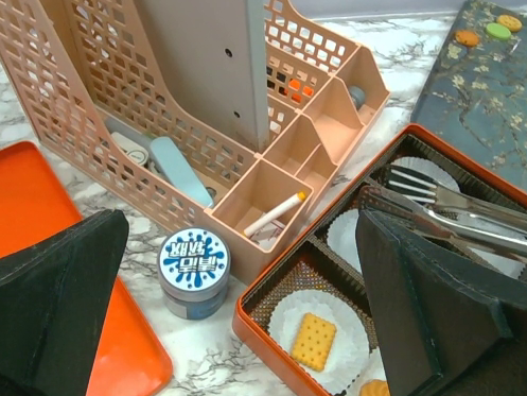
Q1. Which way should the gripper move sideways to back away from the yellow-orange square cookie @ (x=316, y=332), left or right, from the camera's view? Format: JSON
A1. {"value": "left"}

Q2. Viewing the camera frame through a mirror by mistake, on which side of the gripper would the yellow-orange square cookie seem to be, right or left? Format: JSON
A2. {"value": "left"}

